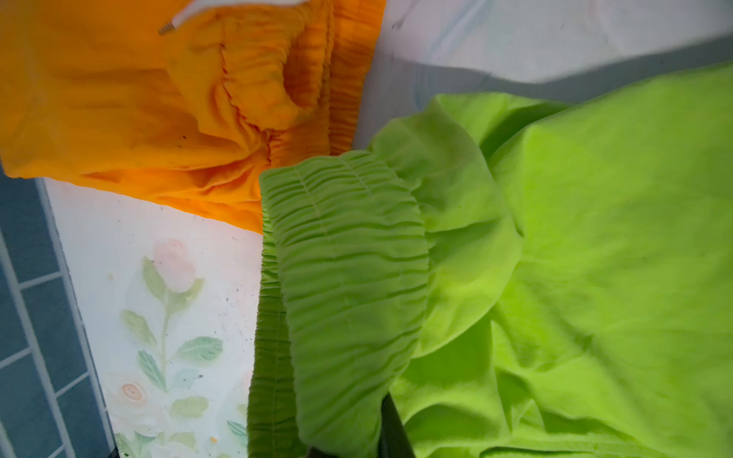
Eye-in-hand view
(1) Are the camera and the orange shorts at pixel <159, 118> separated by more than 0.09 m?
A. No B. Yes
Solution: B.
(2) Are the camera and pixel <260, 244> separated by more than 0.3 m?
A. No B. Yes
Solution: A.
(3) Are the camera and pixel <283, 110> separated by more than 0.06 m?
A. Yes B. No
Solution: A.
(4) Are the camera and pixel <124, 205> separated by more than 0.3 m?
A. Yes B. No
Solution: B.
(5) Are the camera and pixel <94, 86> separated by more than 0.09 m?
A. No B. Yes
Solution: B.
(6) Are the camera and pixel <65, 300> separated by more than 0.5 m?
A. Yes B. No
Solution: B.
